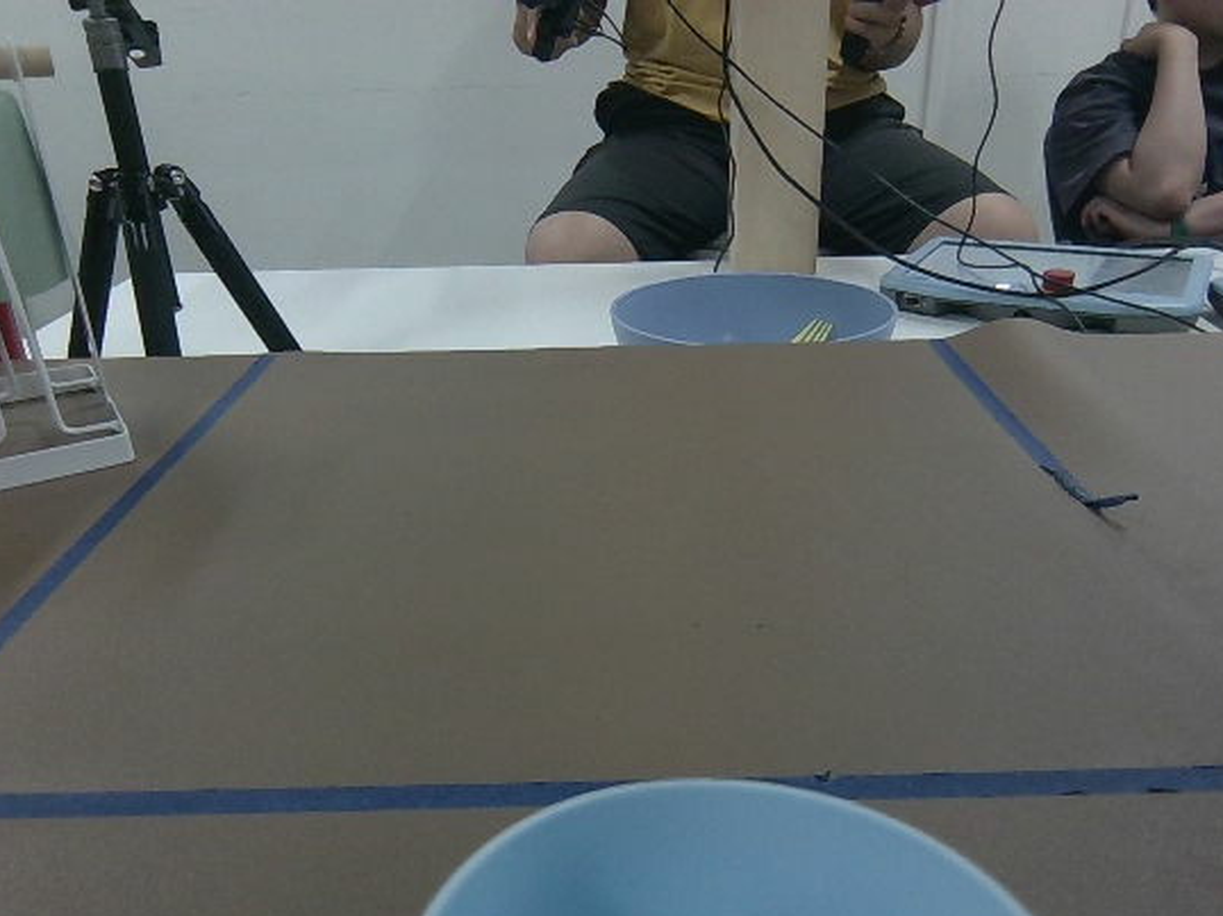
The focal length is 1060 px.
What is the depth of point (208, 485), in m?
0.470
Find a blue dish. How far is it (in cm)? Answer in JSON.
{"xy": [753, 310], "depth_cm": 80.8}
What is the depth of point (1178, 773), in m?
0.287
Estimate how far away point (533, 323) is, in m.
1.052
